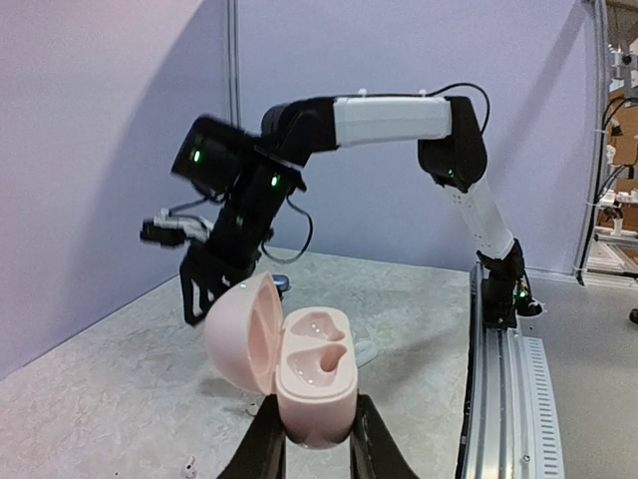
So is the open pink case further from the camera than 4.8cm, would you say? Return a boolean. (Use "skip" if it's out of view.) true
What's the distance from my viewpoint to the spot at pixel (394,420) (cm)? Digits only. 39.1
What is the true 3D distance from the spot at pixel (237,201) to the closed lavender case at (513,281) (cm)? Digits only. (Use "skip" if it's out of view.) skip
